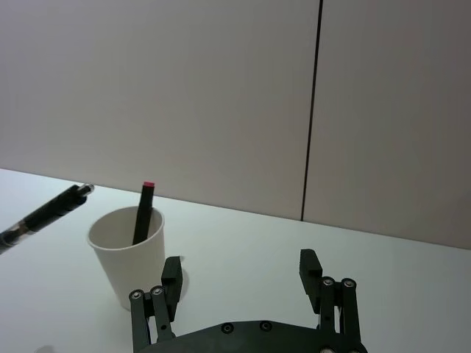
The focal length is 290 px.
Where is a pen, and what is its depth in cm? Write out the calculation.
Pixel: (46, 215)
Endpoints: (39, 208), (49, 223)
Apparent span = √((49 - 39)² + (223 - 208)²) = 18 px
Actual span ≈ 1.1 cm
Depth = focal length × actual span / apparent span = 290 × 1.1 / 18 = 17.7 cm
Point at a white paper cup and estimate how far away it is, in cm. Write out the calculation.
Pixel: (133, 268)
Endpoints: (104, 269), (164, 237)
Apparent span = √((164 - 104)² + (269 - 237)²) = 68 px
Actual span ≈ 7.6 cm
Depth = focal length × actual span / apparent span = 290 × 7.6 / 68 = 32.4 cm
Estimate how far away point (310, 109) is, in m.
0.436
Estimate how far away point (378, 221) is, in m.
0.480
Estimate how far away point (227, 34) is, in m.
0.427
